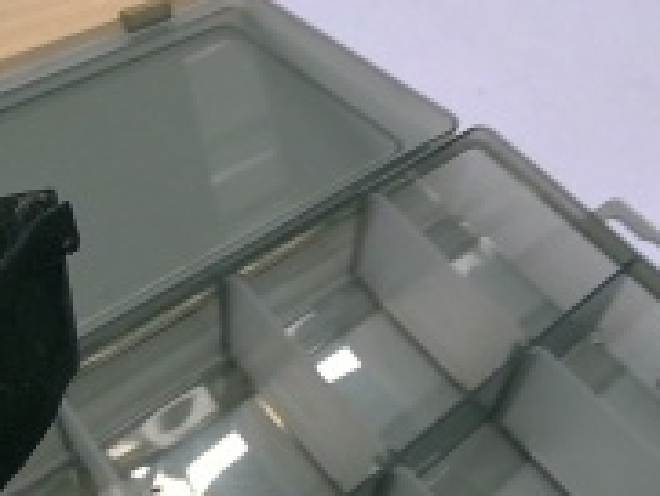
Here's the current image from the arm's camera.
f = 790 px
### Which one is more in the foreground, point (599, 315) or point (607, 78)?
Point (599, 315).

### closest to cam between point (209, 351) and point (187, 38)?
Point (209, 351).

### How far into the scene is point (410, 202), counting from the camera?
27.5 cm.

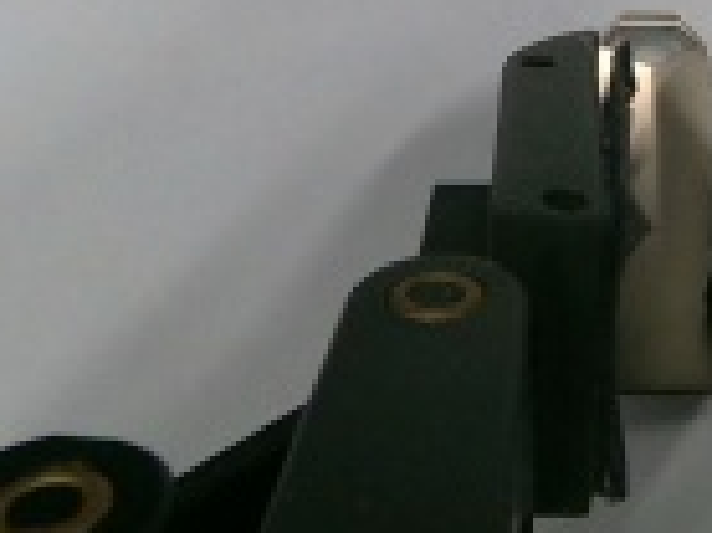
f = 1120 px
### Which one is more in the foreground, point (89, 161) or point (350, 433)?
Point (350, 433).

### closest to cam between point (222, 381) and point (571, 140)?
Point (571, 140).

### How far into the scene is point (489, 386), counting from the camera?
6.3 cm.

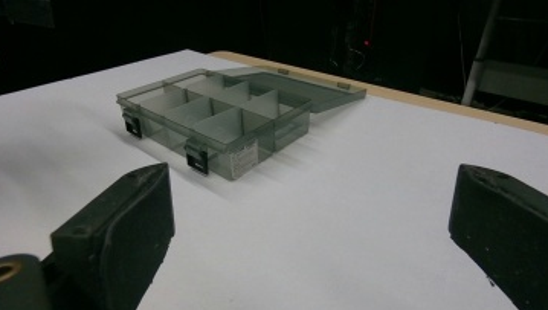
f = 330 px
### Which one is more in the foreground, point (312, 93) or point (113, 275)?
Point (113, 275).

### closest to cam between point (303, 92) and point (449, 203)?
Point (449, 203).

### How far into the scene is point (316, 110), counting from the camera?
39.6 cm.

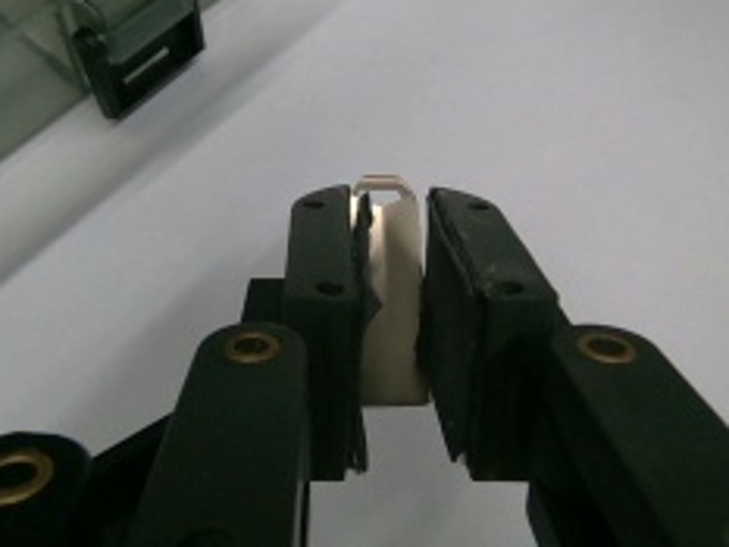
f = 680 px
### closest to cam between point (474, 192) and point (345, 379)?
Point (345, 379).

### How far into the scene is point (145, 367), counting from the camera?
12.5 cm.

